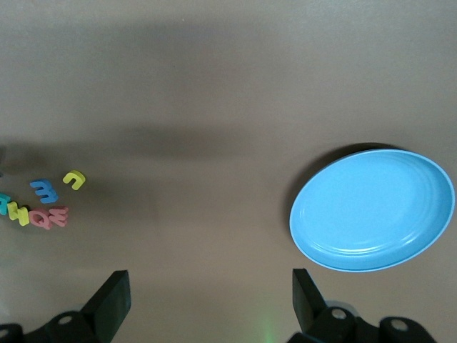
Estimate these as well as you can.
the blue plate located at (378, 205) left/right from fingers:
right by 20.8 centimeters
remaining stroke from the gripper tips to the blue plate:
19.6 centimeters
